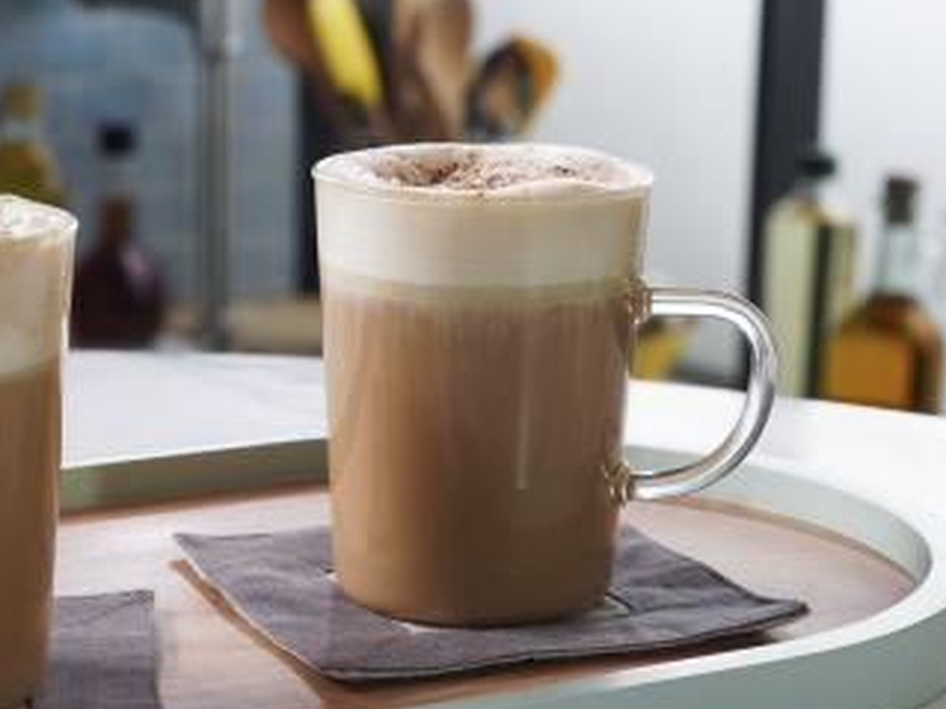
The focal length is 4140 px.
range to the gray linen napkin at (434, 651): 98.1 cm
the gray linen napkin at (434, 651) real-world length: 14.5 cm
